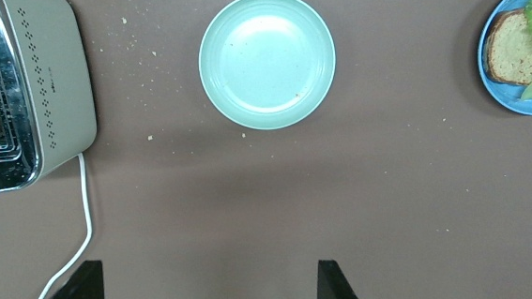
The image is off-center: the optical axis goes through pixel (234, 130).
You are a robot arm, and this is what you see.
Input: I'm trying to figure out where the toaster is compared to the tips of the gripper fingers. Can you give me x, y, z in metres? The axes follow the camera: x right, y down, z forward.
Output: (-0.231, -0.159, 0.219)
